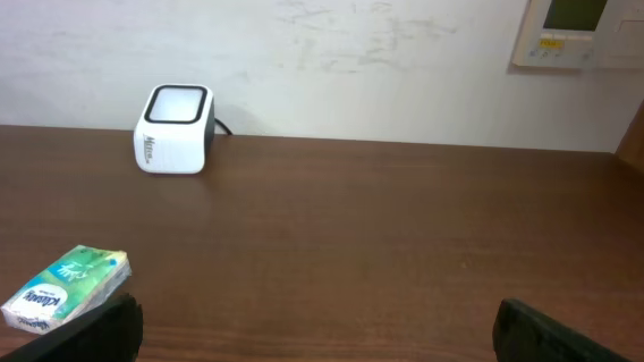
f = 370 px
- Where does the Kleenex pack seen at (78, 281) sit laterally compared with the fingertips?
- 185 millimeters left.
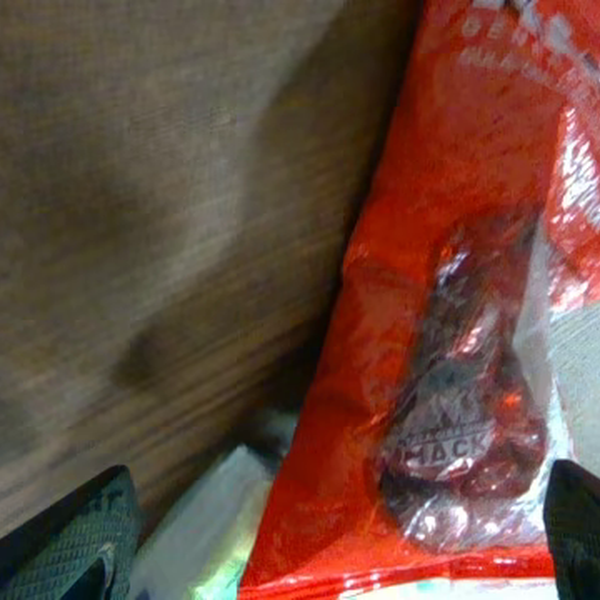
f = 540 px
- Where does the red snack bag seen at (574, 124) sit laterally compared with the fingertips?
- 48 millimeters right.
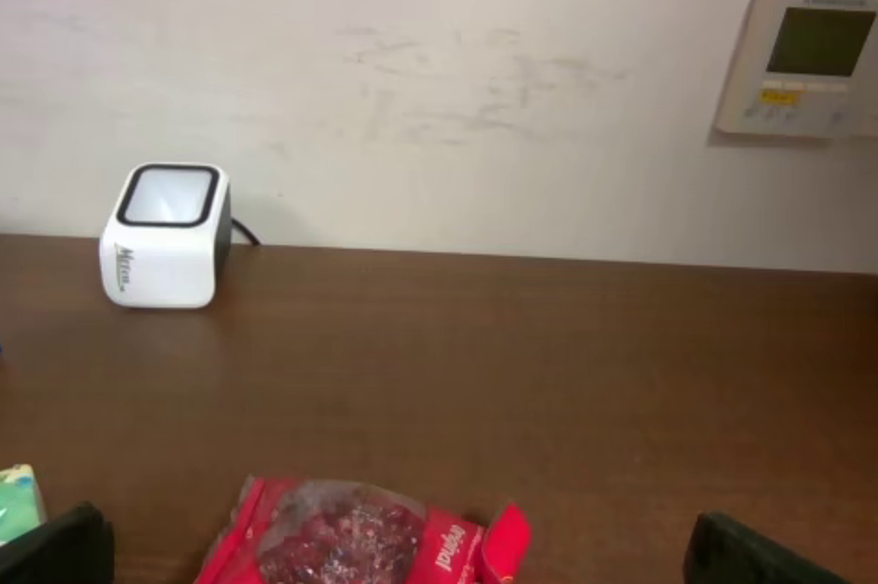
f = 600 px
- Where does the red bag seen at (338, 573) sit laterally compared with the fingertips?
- 25 millimeters left.
